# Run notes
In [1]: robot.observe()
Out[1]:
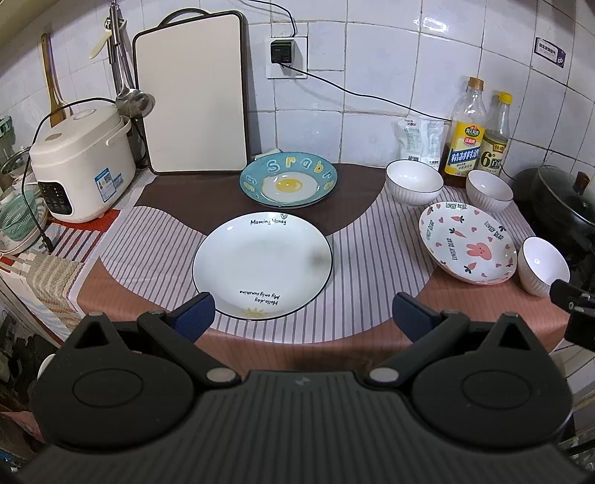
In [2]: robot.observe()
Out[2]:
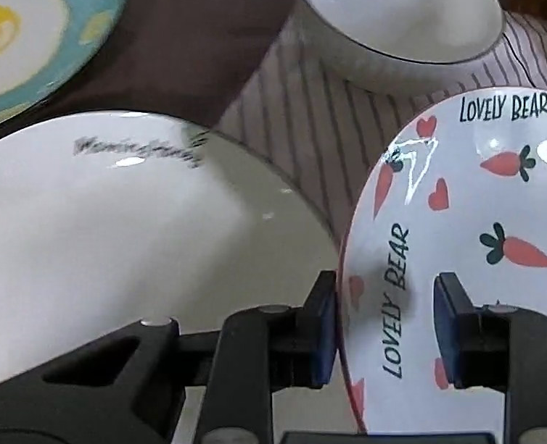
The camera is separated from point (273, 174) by 23.2cm.
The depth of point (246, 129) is 28.9cm.
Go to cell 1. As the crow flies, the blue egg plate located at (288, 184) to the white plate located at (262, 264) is 21.0cm.
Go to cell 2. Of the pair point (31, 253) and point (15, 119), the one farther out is point (15, 119).
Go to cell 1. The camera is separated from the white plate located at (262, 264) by 43.4cm.
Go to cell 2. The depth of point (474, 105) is 19.5cm.
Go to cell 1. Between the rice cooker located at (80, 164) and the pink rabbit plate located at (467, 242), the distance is 77.5cm.
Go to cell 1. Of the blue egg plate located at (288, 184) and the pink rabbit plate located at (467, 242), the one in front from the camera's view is the pink rabbit plate.
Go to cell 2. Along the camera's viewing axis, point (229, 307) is 22.4cm out.
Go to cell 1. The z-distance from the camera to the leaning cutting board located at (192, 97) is 52.9cm.
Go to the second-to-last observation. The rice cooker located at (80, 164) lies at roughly 42.5cm from the camera.
